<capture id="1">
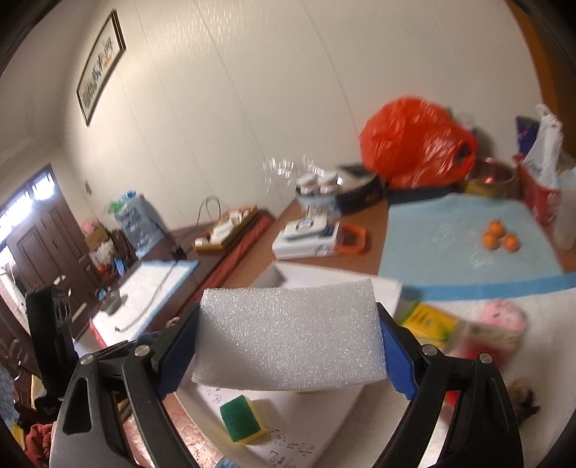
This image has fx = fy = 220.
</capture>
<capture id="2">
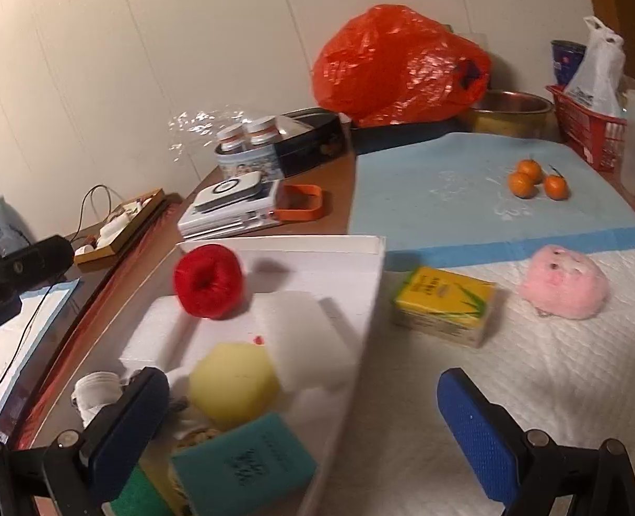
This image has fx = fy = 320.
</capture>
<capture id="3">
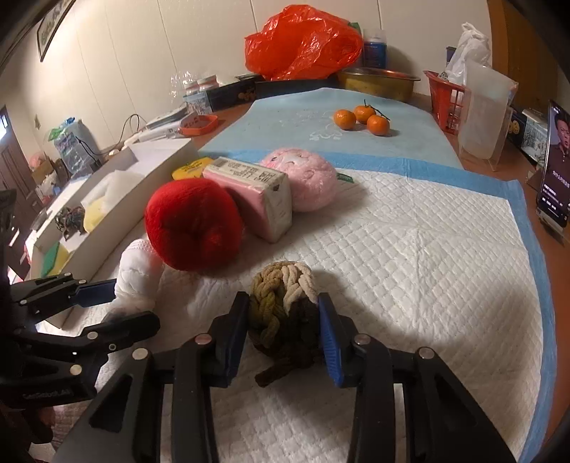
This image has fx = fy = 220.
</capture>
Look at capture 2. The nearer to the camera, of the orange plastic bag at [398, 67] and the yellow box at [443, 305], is the yellow box.
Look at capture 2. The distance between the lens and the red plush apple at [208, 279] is 0.286 m.
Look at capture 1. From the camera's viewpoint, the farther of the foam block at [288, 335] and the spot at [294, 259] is the spot at [294, 259].
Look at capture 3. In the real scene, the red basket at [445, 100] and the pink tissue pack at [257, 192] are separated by 0.364 m, point to point.
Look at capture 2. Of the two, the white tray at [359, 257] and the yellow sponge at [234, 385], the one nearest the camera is the yellow sponge.
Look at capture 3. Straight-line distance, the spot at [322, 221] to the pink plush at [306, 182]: 0.037 m.
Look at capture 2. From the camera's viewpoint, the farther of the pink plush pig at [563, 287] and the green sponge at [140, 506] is the pink plush pig.
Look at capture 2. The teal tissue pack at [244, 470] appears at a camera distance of 0.140 m.
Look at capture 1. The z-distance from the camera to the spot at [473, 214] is 0.355 m.
